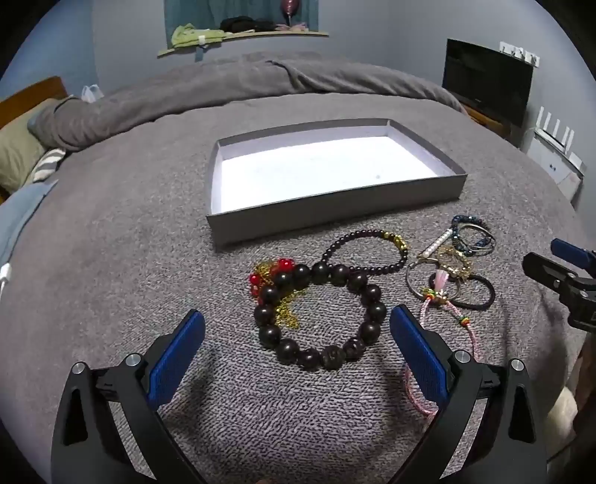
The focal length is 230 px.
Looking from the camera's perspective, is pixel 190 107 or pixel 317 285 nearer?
pixel 317 285

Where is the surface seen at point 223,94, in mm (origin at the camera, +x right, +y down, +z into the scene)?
(-233, -475, 576)

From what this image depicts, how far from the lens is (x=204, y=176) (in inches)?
11.53

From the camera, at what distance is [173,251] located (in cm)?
20.3

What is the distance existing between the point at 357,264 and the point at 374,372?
0.291ft

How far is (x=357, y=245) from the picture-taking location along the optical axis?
0.195 m

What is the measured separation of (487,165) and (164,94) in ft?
2.982

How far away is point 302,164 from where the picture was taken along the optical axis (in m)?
0.297

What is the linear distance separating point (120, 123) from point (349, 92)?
804 millimetres

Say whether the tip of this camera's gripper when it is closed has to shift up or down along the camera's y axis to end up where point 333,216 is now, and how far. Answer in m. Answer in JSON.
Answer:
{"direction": "up", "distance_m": 0.062}

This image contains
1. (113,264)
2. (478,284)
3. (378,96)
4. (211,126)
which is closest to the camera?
(478,284)

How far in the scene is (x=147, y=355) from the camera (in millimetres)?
68

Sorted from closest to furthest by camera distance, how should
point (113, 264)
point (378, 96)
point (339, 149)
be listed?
1. point (113, 264)
2. point (339, 149)
3. point (378, 96)

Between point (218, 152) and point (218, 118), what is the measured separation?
275 millimetres

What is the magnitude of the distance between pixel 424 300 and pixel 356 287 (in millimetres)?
54

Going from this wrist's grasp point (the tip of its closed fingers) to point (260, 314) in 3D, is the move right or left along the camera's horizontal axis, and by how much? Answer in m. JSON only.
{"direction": "left", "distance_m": 0.024}

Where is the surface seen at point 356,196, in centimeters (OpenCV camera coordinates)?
(5.2, -4.5, 19.7)

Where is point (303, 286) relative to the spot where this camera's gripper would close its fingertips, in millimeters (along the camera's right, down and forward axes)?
(4, -5, 38)

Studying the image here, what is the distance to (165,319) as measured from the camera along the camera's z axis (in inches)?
5.86

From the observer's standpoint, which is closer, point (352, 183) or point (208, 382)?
point (208, 382)

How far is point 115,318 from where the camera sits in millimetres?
147

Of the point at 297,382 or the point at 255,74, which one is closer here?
the point at 297,382

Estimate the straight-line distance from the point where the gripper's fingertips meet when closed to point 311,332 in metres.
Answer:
0.027

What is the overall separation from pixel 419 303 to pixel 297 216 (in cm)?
12.4

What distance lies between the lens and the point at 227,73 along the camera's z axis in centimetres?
57.8

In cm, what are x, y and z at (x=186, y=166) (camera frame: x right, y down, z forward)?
(-17.6, -12.6, 31.7)

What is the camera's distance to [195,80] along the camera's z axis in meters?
0.565
